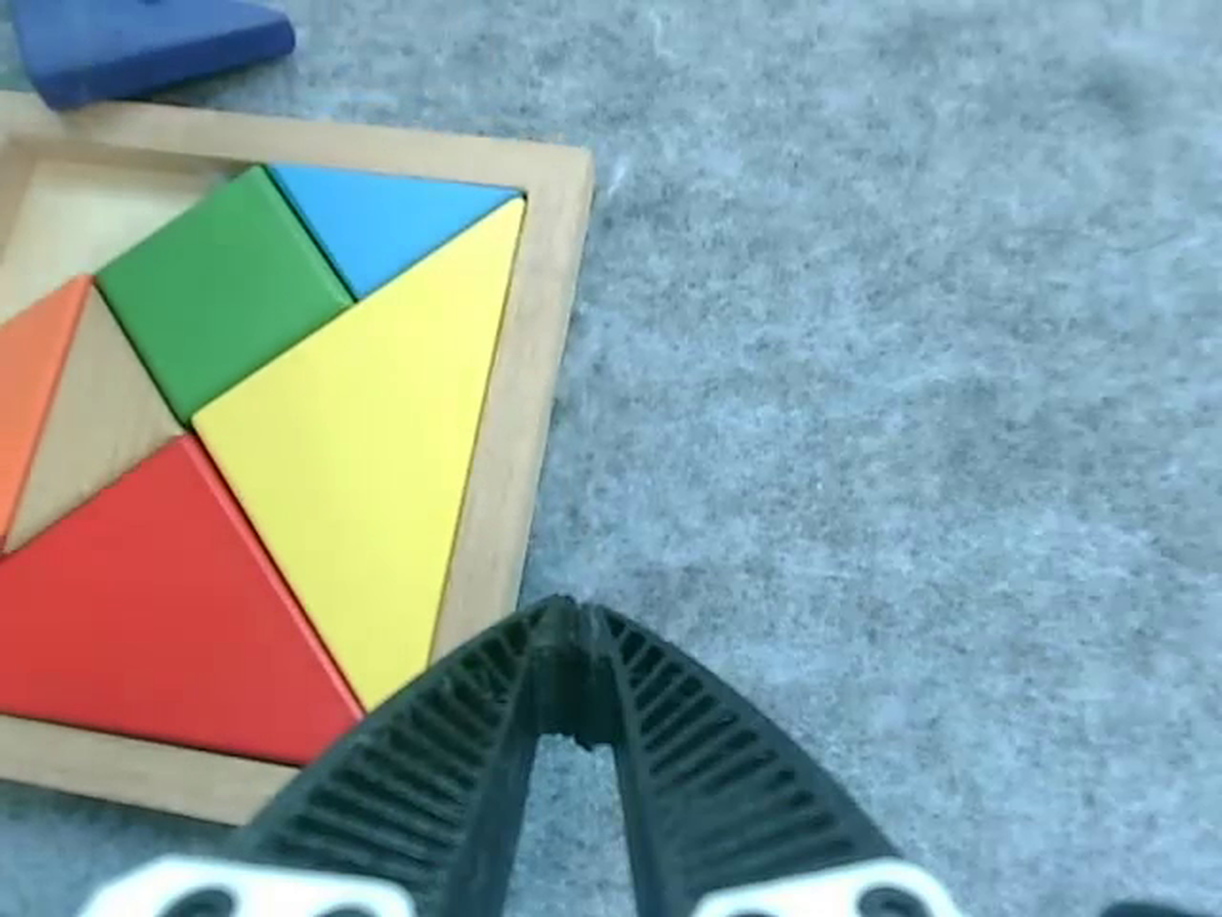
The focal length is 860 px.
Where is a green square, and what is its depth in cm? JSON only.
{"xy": [220, 287], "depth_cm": 14.8}
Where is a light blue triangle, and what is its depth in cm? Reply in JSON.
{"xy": [384, 214], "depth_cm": 15.1}
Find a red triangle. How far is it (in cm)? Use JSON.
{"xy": [144, 612], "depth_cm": 13.5}
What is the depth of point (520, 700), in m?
0.10
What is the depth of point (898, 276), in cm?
15.0
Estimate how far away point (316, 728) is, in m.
0.13
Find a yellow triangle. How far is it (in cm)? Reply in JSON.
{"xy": [373, 480], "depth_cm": 13.9}
